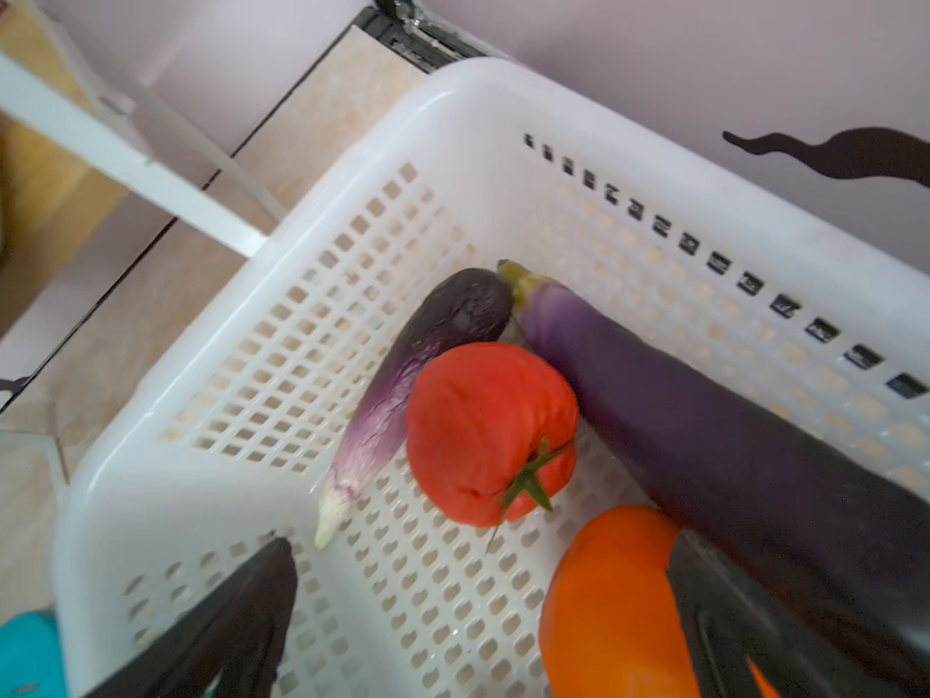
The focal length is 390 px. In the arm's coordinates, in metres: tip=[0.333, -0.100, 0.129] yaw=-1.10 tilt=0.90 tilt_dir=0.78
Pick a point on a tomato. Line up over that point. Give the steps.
Tomato: pixel (492, 417)
Going straight down, the gripper lands at: (559, 523)
Gap right in the image ≈ -0.009 m
Gap up in the image ≈ 0.038 m
Image right, in the arm's axes = (cos(yaw), sin(yaw)) = (cos(-1.10), sin(-1.10)) = (0.454, -0.891)
Image up, in the arm's axes = (-sin(yaw), cos(yaw)) = (0.891, 0.454)
Move = gap right × image right + gap up × image up = -0.009 × (0.454, -0.891) + 0.038 × (0.891, 0.454) = (0.030, 0.025) m
New position = tip + move = (0.333, -0.100) + (0.030, 0.025) = (0.363, -0.075) m
Length of the move = √(0.030² + 0.025²) = 0.039 m
Lined up before moving (within 0.02 m)? 0.039 ≥ 0.02, so no
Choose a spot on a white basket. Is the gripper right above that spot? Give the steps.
White basket: pixel (496, 168)
Going straight down, the gripper lands at: (559, 523)
Gap right in the image ≈ -0.006 m
Gap up in the image ≈ 0.148 m
Image right, in the arm's axes = (cos(yaw), sin(yaw)) = (cos(-1.10), sin(-1.10)) = (0.454, -0.891)
Image up, in the arm's axes = (-sin(yaw), cos(yaw)) = (0.891, 0.454)
Move = gap right × image right + gap up × image up = -0.006 × (0.454, -0.891) + 0.148 × (0.891, 0.454) = (0.129, 0.073) m
New position = tip + move = (0.333, -0.100) + (0.129, 0.073) = (0.462, -0.027) m
Length of the move = √(0.129² + 0.073²) = 0.148 m
Lined up (within 0.02 m)? 0.148 ≥ 0.02, so no
